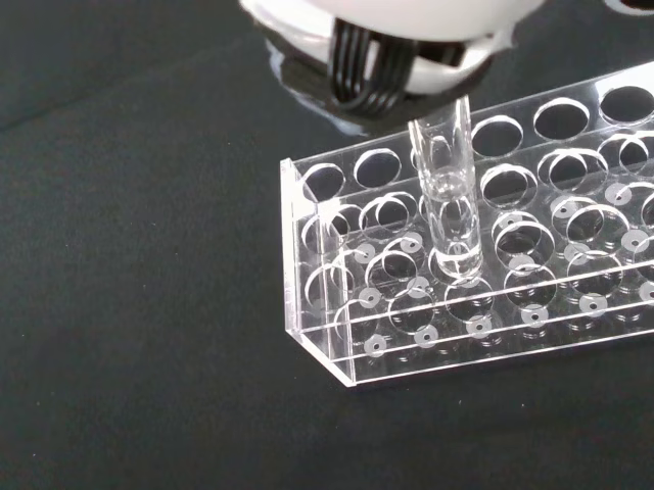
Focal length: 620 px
Calculate the distance from the surface at <559, 413> to the rack located at <337, 337>.
A: 96 mm
B: 45 mm
A
Distance of the rack located at <337, 337> from the lens?
A: 277 mm
B: 134 mm
A
Distance of the surface at <298, 376> relative to the surface at <104, 450>?
A: 213 mm
B: 849 mm
C: 107 mm
D: 425 mm
C
The surface at <211, 27> vs the surface at <559, 413>: is the first one nearer the camera?
A: Yes
B: No
B
depth from camera for the surface at <298, 376>
A: 171 mm
B: 300 mm
B
